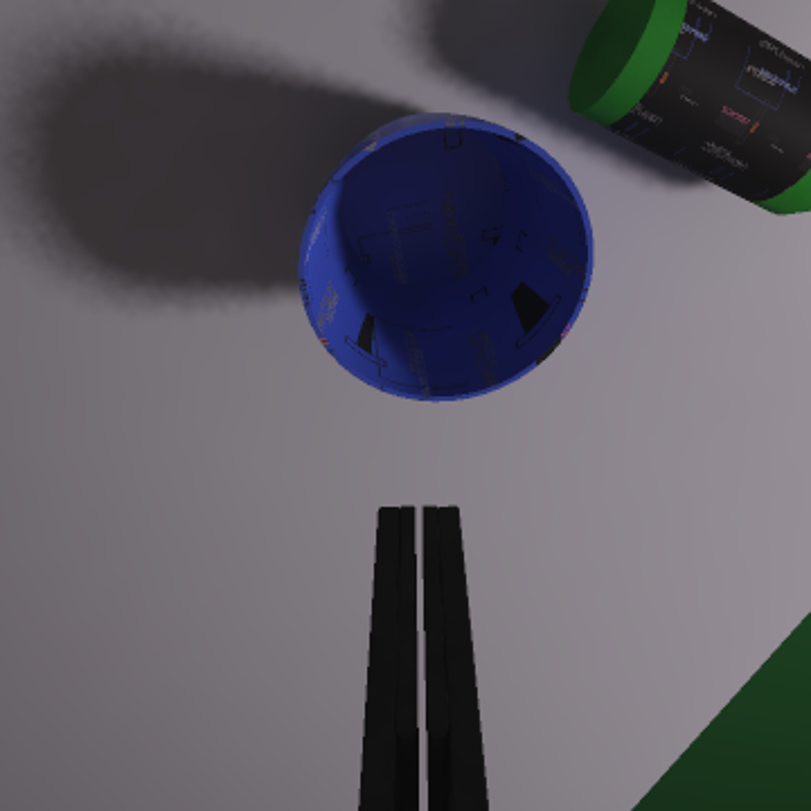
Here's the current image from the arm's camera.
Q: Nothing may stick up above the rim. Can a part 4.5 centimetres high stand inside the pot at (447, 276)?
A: Yes
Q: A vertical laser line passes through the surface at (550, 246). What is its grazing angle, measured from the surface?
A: 9°
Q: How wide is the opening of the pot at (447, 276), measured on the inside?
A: 12.3 centimetres
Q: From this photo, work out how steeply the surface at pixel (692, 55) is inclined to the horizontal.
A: 16°
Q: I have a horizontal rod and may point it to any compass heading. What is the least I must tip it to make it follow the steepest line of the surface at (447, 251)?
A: 0°
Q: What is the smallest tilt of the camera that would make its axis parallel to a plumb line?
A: 33°
